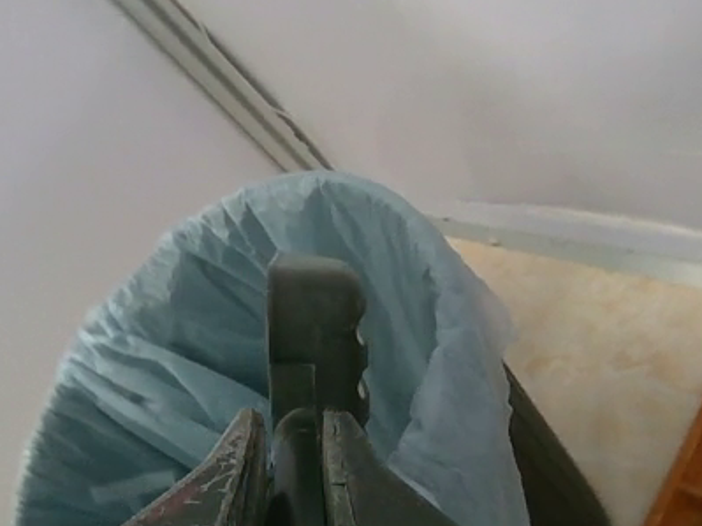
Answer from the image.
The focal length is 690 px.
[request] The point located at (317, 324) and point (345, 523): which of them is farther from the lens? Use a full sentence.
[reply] Checking the point located at (317, 324) against point (345, 523), the farther from the camera turns out to be the point located at (317, 324).
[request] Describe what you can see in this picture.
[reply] Your gripper is holding a dark object with a notched edge over a bin lined with a light blue plastic bag, next to pale walls and a beige floor.
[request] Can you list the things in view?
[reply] There is a dark notched object in your gripper, a bin with a blue liner, pale walls, a beige floor and part of an orange-brown object at the edge.
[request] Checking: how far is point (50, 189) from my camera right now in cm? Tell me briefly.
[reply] Point (50, 189) appears at a camera distance of 57.3cm.
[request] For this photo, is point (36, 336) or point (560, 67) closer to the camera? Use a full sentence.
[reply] Looking at point (36, 336) and point (560, 67), what sits nearer the lens is point (560, 67).
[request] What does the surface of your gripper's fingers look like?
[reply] The fingers are dark and look scratched and worn, with pale scuff marks.
